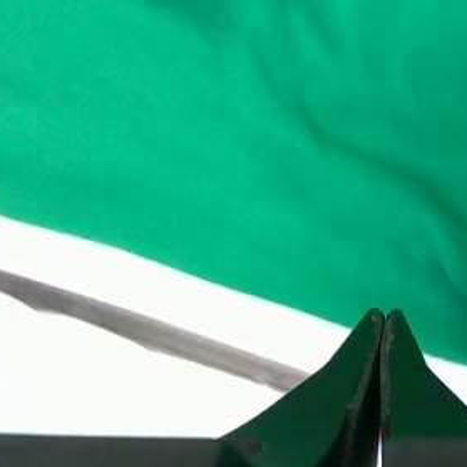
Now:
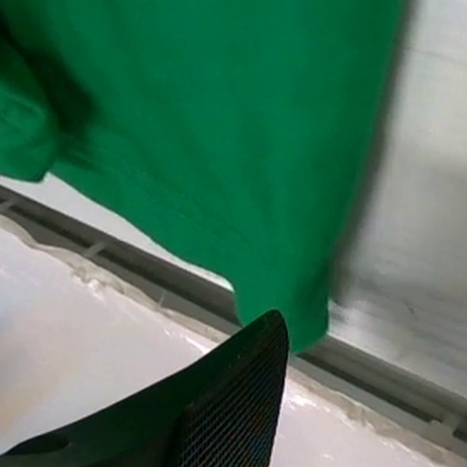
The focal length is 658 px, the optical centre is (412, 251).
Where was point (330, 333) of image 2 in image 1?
hidden
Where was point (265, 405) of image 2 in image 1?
on the gripper
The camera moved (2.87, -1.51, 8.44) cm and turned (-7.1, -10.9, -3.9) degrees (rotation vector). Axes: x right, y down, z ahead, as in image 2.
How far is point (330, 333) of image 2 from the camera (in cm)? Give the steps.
Match in image 1: hidden, so can't triangulate
Estimated depth ≈ 18.9 cm
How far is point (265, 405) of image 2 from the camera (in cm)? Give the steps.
Match in image 1: it moves with the camera, so can't triangulate
Estimated depth ≈ 12.4 cm
